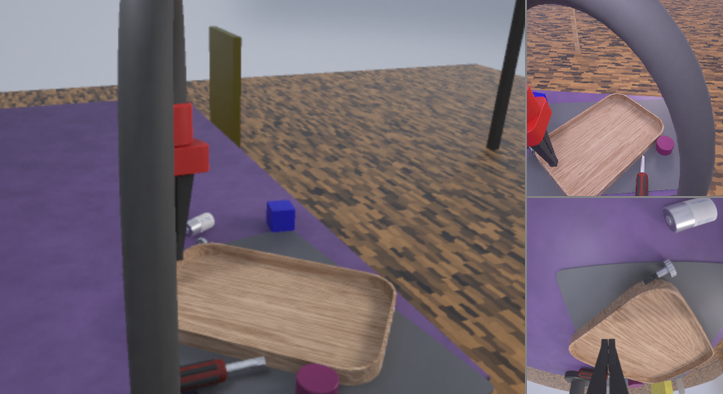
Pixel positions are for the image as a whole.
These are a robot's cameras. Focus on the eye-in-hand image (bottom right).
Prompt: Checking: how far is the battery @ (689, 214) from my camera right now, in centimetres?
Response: 8.3

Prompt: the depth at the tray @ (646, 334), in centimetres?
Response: 19.6

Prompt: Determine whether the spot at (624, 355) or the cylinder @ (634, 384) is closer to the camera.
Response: spot at (624, 355)

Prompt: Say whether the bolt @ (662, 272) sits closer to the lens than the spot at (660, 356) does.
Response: yes

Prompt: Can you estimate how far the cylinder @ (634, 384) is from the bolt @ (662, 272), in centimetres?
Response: 31.2

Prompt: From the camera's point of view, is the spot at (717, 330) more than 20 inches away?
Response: no

